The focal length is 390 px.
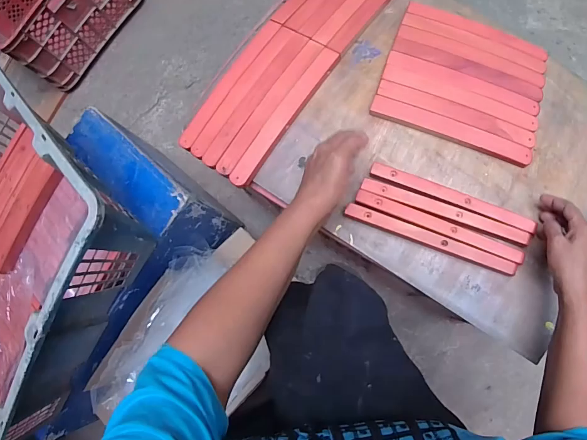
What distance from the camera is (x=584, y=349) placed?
0.312m

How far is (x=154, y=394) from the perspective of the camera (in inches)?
9.64

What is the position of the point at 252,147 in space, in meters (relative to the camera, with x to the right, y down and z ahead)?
(-0.055, -0.095, 0.501)

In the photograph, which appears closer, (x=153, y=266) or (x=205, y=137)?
(x=205, y=137)

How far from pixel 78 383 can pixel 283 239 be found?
50.3 centimetres

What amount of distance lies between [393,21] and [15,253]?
691 millimetres

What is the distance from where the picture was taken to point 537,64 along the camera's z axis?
0.447 metres

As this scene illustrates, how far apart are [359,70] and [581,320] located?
432 mm

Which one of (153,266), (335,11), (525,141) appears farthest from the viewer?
(153,266)

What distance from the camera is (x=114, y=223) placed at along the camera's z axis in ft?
1.308

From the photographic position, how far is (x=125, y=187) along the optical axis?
57.9 centimetres

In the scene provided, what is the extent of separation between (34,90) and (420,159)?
124.5 centimetres

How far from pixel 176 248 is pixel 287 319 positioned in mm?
296

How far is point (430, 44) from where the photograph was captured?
478 millimetres

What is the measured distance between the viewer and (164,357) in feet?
0.937

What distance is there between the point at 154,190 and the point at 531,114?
56.6cm

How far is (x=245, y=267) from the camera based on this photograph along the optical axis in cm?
33.6

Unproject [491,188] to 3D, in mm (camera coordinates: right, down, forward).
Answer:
(254, -41, 452)

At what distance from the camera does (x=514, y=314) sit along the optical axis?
0.429m

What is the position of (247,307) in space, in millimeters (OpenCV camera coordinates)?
(-40, 74, 322)

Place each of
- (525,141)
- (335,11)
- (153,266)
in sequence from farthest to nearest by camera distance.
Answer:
(153,266) → (335,11) → (525,141)

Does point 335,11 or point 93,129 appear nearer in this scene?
point 335,11
